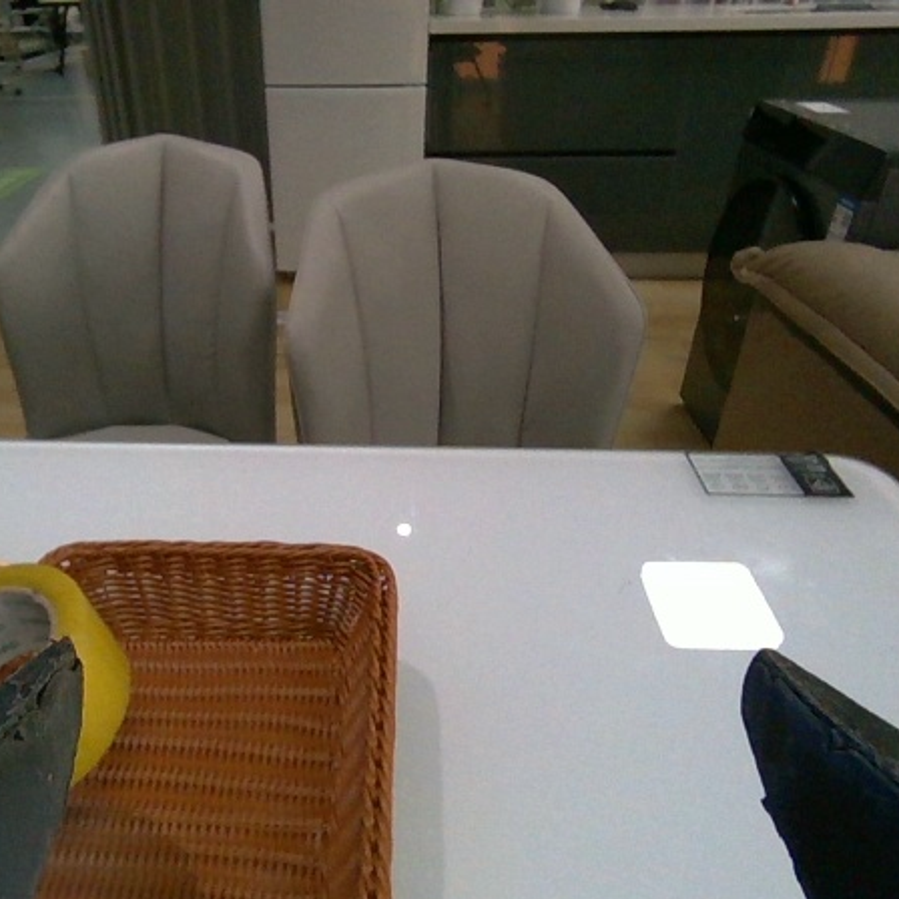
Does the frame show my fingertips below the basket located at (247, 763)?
No.
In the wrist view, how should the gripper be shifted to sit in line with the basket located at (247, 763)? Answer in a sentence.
Relative to where the gripper currently aims, the basket located at (247, 763) lies 2.7 inches left and 12.0 inches down.
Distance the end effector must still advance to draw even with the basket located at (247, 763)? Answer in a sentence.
Only counting the approach direction, the basket located at (247, 763) is forward of the fingertip plane by 9.9 inches.
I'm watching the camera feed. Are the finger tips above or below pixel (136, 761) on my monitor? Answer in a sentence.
The finger tips appear above pixel (136, 761) in the photo.
